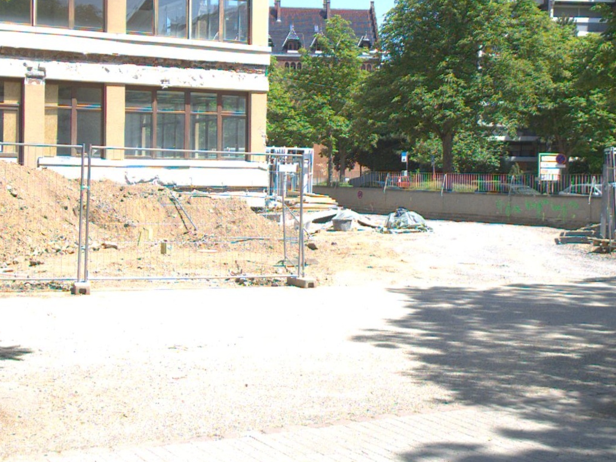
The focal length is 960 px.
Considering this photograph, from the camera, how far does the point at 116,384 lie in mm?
7519

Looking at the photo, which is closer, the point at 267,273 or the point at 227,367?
the point at 227,367

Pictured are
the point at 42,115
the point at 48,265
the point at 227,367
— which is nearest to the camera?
the point at 227,367

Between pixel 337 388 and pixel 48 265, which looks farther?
pixel 48 265

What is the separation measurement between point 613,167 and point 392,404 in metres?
20.0

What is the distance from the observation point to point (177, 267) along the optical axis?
16863 millimetres

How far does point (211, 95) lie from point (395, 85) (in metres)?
12.6

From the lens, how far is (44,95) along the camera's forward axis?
3228cm

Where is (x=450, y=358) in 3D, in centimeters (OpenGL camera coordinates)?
(132, -112, -910)

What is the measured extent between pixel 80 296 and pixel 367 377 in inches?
250

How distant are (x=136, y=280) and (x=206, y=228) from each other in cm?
896

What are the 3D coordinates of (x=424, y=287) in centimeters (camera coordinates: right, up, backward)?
(183, -85, -1536)

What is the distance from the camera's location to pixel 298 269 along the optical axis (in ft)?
58.5

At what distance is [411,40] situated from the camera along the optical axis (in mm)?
45304

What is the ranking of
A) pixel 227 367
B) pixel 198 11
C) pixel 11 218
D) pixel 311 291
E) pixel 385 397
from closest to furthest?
1. pixel 385 397
2. pixel 227 367
3. pixel 311 291
4. pixel 11 218
5. pixel 198 11

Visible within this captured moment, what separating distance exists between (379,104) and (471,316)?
35407 mm

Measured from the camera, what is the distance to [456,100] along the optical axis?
44870mm

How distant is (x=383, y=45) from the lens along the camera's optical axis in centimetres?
5043

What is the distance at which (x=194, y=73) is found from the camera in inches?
1388

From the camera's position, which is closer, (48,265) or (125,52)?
(48,265)

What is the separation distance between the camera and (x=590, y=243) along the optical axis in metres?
25.8

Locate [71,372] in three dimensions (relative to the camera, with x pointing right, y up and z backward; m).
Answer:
(-1.96, -1.12, -7.97)

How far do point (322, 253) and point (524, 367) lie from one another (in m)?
13.2
